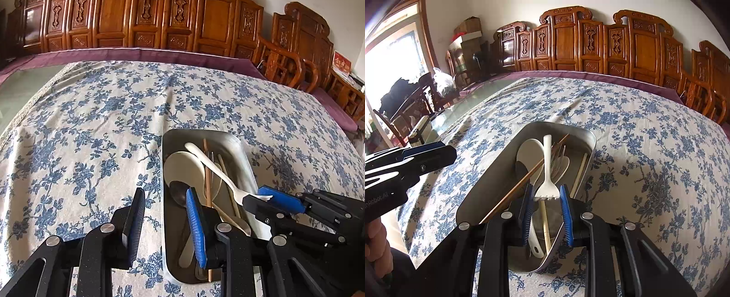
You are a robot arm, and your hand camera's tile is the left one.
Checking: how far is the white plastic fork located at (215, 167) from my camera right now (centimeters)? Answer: Depth: 23.6 centimeters.
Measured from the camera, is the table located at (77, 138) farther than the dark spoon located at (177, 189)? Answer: yes
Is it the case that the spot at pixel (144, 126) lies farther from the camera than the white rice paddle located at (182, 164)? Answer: yes
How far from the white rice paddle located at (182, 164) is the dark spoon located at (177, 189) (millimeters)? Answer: Somewhere around 35 millimeters.
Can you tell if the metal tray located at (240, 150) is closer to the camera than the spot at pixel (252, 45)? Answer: yes
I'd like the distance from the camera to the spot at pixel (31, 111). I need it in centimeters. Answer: 33.3 centimeters or so.
